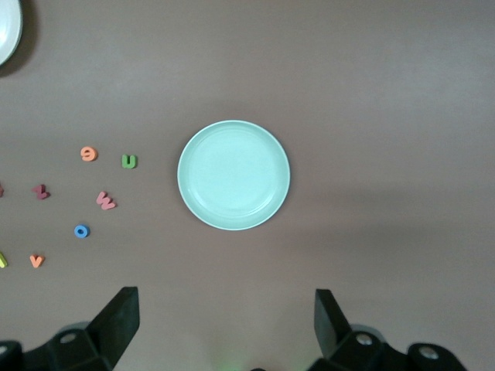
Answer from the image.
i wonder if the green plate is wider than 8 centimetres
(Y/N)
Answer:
Y
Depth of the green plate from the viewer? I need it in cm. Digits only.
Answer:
55.2
